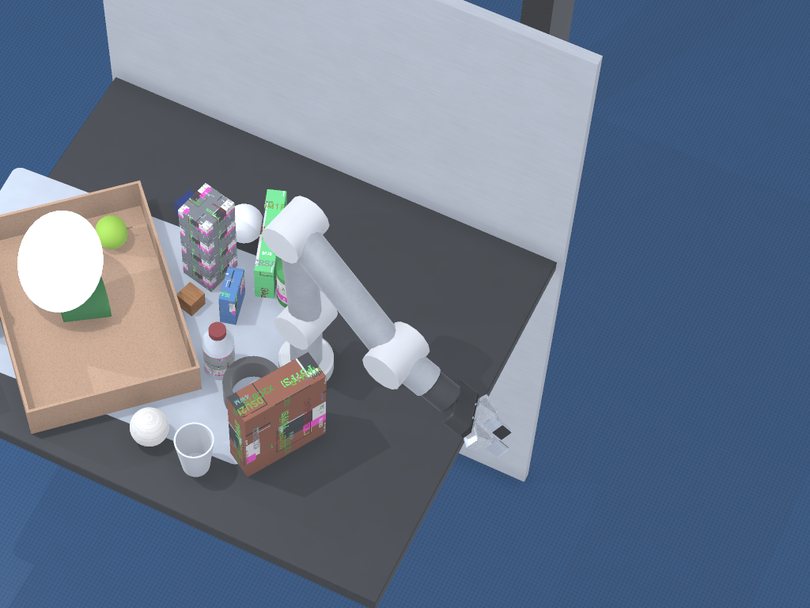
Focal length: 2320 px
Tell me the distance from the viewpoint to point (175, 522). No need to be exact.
Around 4.8 metres.
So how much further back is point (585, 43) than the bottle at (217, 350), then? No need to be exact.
Around 1.6 metres.
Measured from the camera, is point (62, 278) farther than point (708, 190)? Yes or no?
No.
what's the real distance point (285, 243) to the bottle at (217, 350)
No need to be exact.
Around 0.4 metres.
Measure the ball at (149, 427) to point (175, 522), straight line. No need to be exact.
Around 1.0 metres.
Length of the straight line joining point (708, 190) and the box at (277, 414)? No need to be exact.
Around 1.8 metres.
